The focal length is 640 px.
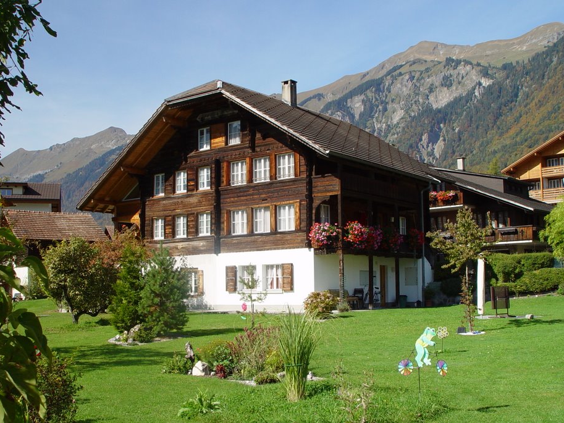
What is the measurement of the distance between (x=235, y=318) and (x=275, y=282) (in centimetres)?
497

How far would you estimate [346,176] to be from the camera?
28682 millimetres

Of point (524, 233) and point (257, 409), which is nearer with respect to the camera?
point (257, 409)

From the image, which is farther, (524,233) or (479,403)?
(524,233)

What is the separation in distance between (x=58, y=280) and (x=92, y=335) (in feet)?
14.1

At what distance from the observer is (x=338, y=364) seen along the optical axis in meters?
9.67

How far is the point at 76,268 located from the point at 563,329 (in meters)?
17.7

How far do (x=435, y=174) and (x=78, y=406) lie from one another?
3419 cm

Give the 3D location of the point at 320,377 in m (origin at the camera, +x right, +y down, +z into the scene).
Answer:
(0.67, 2.88, 11.12)

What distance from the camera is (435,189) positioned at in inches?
1787

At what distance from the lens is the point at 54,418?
293 inches

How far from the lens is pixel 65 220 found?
2044 inches

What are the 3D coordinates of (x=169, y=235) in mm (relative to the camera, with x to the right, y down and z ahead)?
(-6193, 1326, 35323)

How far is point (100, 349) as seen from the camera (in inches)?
694

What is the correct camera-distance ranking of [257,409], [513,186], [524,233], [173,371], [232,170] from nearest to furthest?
[257,409] → [173,371] → [232,170] → [524,233] → [513,186]

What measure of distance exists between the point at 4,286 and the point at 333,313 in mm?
23292

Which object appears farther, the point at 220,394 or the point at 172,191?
the point at 172,191

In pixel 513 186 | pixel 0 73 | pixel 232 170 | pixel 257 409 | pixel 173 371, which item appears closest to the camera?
pixel 257 409

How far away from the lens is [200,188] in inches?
1338

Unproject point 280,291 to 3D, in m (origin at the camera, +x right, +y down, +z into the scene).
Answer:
(-0.06, 3.67, 29.55)

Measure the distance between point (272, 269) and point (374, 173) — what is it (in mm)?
7163

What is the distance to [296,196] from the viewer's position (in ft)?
96.6

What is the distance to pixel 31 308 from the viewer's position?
36.6m
